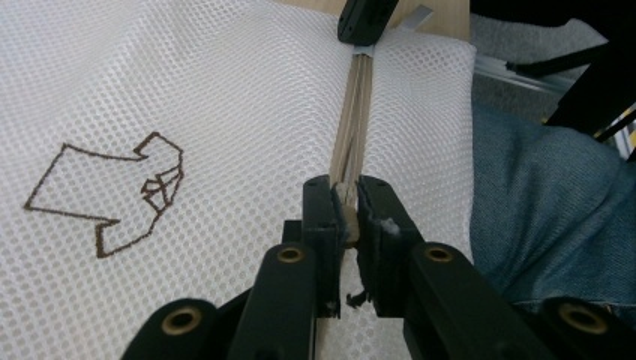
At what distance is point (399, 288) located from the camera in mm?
78

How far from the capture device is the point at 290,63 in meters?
0.194

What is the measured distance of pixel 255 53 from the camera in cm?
19.7

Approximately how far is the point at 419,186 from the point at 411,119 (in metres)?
0.040

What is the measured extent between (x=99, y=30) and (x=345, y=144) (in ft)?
0.523

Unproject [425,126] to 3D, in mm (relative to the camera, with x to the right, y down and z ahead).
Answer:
(59, -29, 178)

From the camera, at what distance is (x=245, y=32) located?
20.5 centimetres

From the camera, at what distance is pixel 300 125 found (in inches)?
6.97

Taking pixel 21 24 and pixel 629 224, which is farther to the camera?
pixel 629 224

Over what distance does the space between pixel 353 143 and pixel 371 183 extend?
0.235 feet

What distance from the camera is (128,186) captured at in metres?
0.153

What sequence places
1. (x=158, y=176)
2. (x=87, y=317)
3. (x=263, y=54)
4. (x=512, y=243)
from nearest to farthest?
(x=87, y=317) → (x=158, y=176) → (x=263, y=54) → (x=512, y=243)

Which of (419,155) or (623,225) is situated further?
(623,225)

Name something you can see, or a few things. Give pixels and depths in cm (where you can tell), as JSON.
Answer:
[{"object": "beige woven zipper", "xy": [353, 113], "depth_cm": 18.1}, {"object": "mesh bag", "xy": [225, 96]}]

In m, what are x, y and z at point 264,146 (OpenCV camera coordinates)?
(-0.028, -0.018, 0.171)

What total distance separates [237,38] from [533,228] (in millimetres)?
248

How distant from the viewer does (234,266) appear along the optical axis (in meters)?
0.145

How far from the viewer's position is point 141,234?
5.68 inches
